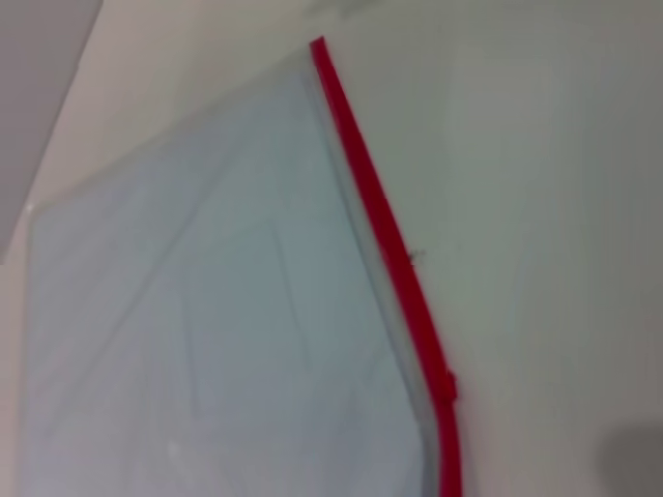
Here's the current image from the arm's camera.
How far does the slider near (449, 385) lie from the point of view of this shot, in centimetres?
Depth: 26.2 centimetres.
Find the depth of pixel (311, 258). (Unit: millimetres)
It's 324 millimetres away.
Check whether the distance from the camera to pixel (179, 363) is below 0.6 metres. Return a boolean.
True
